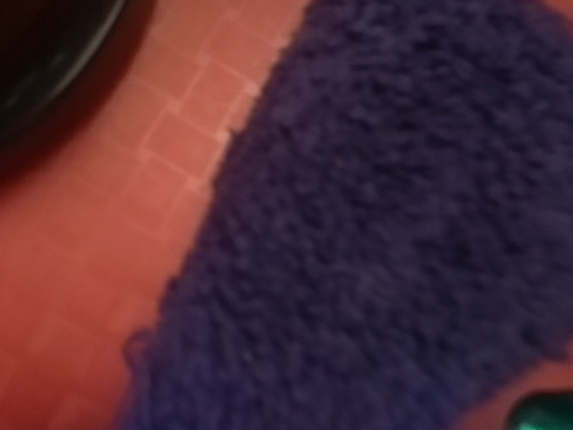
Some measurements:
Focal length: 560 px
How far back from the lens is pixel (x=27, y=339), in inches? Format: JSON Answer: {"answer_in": 3}
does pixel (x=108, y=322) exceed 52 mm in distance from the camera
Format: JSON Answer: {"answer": true}
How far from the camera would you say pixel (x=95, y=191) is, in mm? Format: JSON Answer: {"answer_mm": 80}
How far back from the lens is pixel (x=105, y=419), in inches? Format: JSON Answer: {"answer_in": 3}
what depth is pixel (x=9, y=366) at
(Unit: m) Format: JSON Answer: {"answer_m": 0.07}
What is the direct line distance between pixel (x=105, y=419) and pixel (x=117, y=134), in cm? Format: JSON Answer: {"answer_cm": 4}
